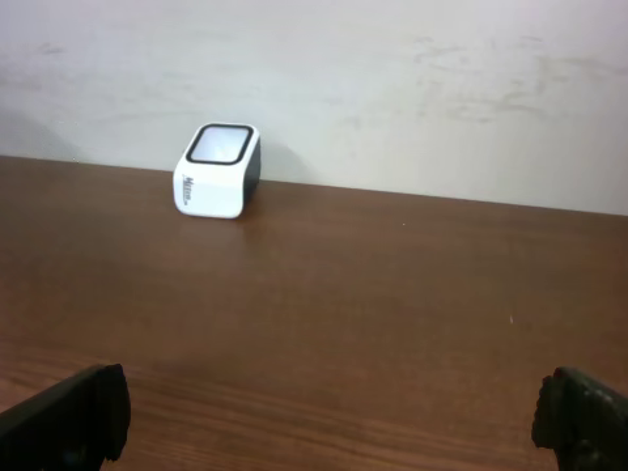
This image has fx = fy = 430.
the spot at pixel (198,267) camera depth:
449 mm.
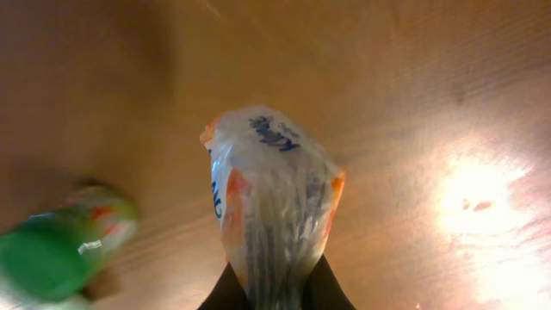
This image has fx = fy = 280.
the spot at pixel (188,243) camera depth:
286 mm.
